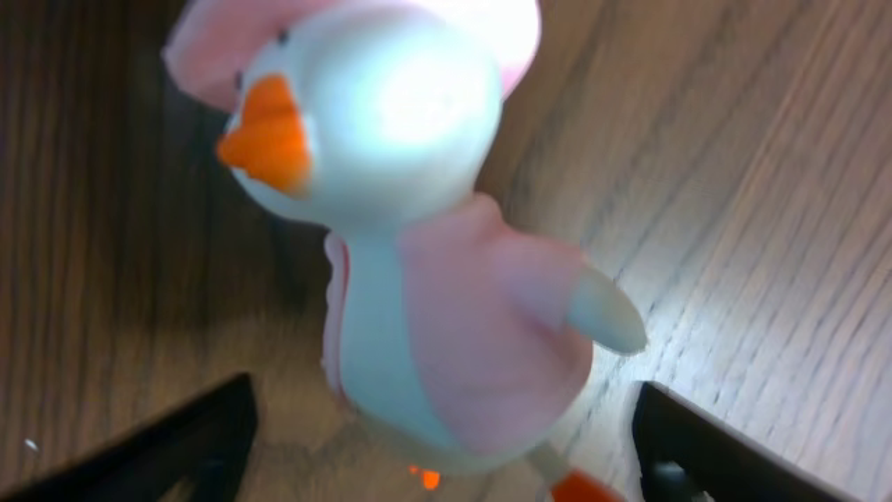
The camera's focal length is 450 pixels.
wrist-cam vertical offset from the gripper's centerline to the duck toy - up 7 centimeters
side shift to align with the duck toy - left 1 centimeter
